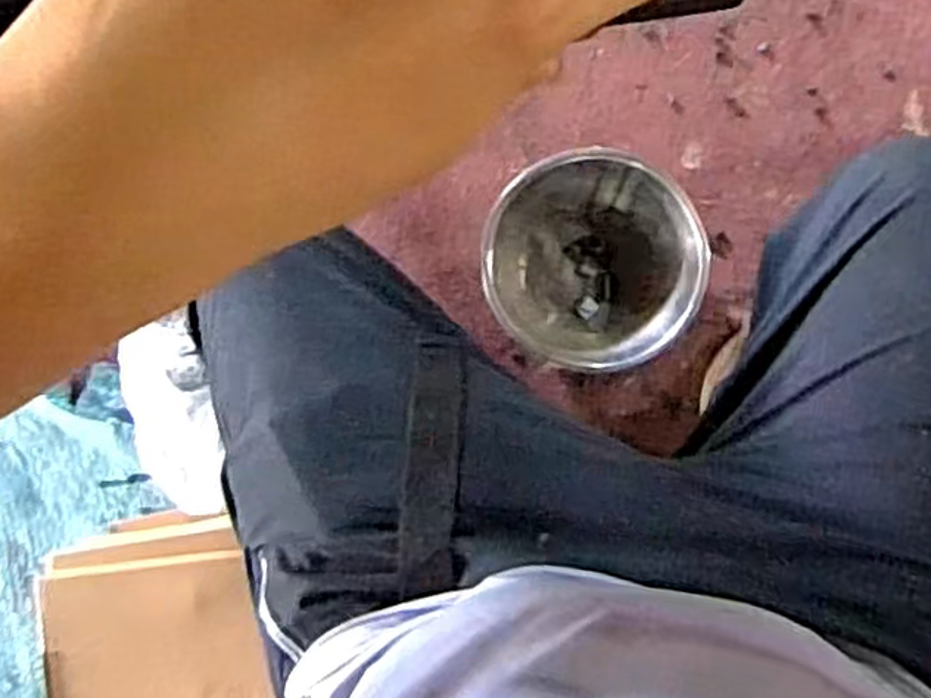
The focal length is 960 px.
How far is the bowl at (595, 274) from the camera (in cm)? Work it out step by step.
Edge pixels: (481, 259), (711, 259)
Actual span ≈ 26.1 cm
Span in pixels = 711 − 481 = 230 px
Depth = focal length × actual span ÷ span in pixels = 960 × 26.1 ÷ 230 = 108.9 cm
